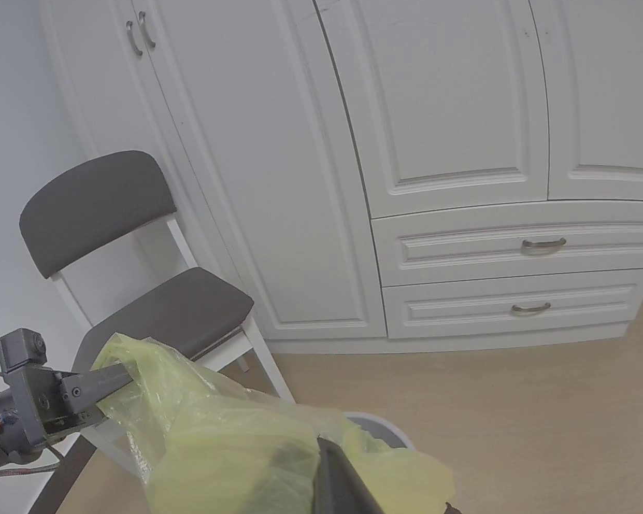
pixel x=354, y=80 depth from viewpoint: 0.482 meters
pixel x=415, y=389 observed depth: 0.659 meters
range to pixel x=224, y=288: 0.499 meters
